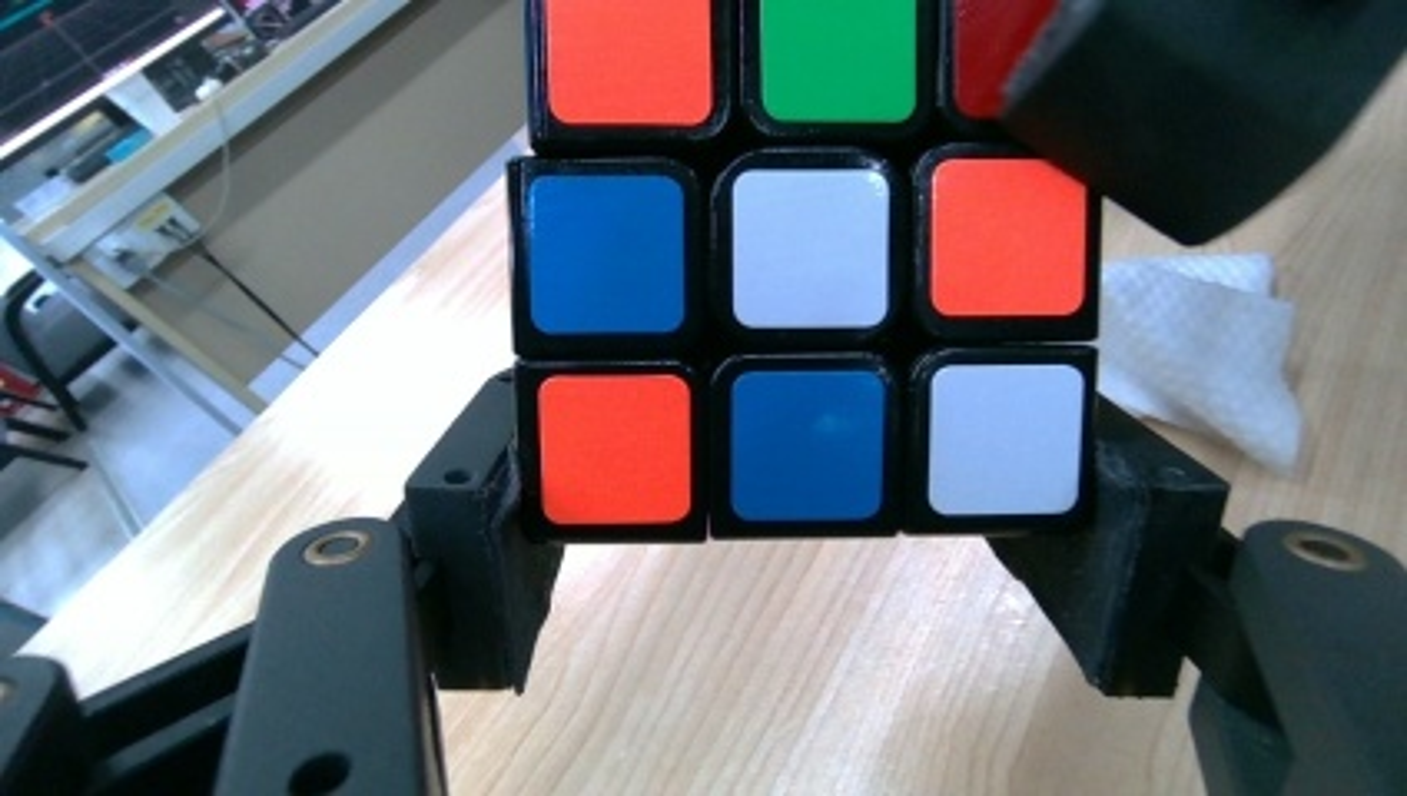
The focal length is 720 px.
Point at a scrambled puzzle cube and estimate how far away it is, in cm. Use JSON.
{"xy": [808, 257], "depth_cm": 7.0}
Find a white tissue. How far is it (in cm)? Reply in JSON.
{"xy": [1192, 323], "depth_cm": 18.0}
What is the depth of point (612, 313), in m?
0.07
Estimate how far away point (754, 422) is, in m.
0.07
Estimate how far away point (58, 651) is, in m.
0.36
